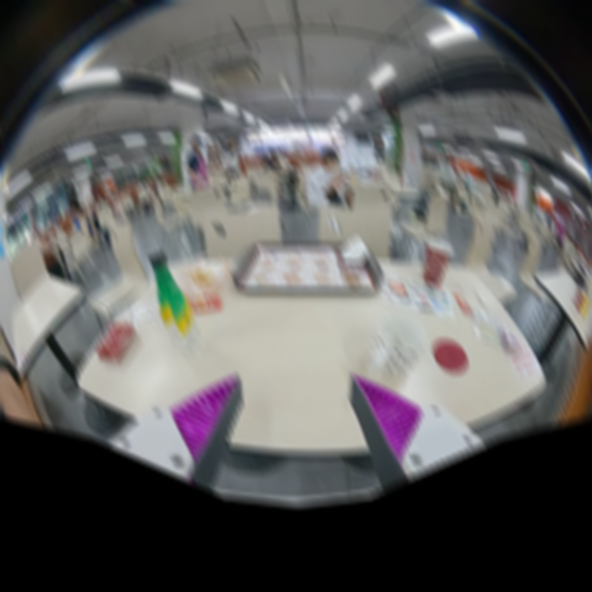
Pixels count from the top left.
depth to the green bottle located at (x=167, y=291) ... 0.348 m.
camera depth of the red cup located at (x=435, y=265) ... 0.579 m.
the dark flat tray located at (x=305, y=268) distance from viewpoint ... 0.695 m.
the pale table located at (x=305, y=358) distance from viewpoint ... 0.420 m.
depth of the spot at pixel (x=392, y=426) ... 0.086 m.
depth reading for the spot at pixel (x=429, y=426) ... 0.074 m.
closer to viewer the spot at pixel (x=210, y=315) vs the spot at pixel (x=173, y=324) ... The spot at pixel (x=173, y=324).
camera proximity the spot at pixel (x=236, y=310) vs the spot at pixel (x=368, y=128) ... The spot at pixel (x=236, y=310).
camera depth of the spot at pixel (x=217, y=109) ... 4.620 m.
